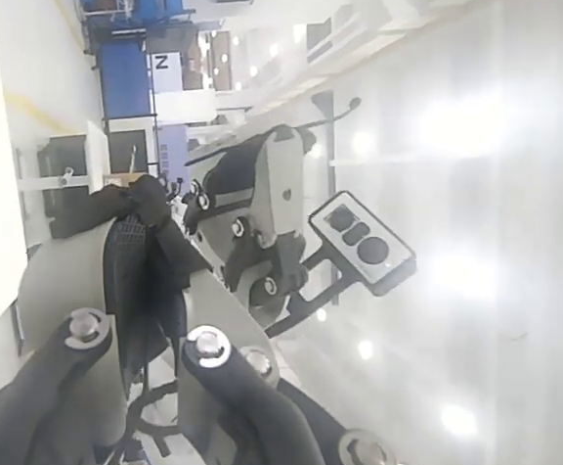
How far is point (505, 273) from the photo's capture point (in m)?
5.135

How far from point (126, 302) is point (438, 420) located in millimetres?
6272

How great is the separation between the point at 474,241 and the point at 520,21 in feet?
7.105

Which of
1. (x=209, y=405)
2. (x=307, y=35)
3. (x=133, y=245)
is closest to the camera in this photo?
(x=209, y=405)

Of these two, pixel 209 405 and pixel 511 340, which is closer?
pixel 209 405

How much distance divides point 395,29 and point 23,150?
194.53 inches

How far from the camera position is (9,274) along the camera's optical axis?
1.903 ft

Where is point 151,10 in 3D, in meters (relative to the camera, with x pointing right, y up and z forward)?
(-1.748, 2.931, 5.488)

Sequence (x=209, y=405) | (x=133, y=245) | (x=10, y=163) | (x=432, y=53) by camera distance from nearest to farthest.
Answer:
1. (x=209, y=405)
2. (x=133, y=245)
3. (x=10, y=163)
4. (x=432, y=53)

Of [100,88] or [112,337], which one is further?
[100,88]

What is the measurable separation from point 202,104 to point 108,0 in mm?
2006

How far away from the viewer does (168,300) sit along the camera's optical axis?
11.5 cm

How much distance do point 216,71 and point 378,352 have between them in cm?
475.9

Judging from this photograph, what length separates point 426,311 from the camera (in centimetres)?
588.0

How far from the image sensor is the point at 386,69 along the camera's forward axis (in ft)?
20.835

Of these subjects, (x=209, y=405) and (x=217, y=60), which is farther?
(x=217, y=60)

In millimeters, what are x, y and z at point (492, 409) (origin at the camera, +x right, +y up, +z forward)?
(1991, -1812, 5259)

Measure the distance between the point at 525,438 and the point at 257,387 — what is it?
18.858 ft

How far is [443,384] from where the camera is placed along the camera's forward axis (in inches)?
224.86

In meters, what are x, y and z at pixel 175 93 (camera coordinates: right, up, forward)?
(-1.643, 2.099, 6.373)

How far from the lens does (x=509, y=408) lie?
5.131 metres

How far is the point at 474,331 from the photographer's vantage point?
5.404 m

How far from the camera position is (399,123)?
6.180 m
